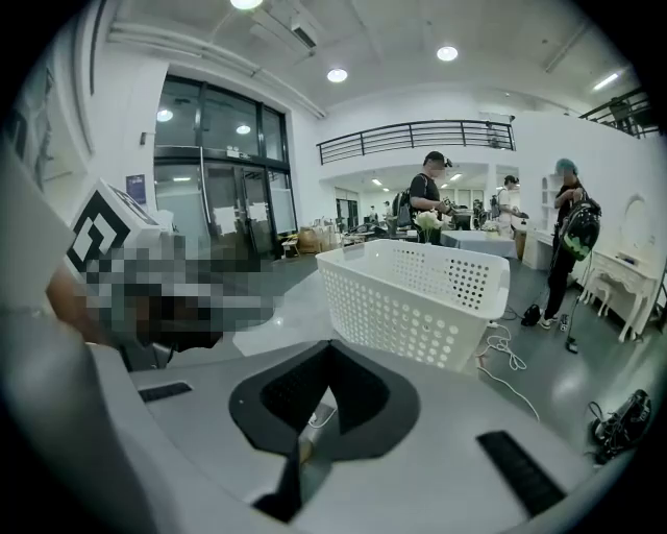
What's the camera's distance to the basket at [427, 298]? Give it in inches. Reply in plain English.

From the viewpoint of this photo, the basket at [427, 298] is 6.1 in away.

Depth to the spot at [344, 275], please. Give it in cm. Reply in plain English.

The estimated depth of the spot at [344, 275] from the camera is 28.6 cm.

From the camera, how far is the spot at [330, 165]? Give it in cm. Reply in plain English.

The distance between the lens and the spot at [330, 165] is 491.5 cm.

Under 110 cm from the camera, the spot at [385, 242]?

Yes

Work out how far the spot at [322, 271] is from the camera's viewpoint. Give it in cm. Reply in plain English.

Seen from the camera, the spot at [322, 271] lies at a depth of 36.1 cm.

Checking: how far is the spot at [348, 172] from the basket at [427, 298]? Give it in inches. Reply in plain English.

Straight-line distance, the spot at [348, 172] to the basket at [427, 298]: 216.9 in.

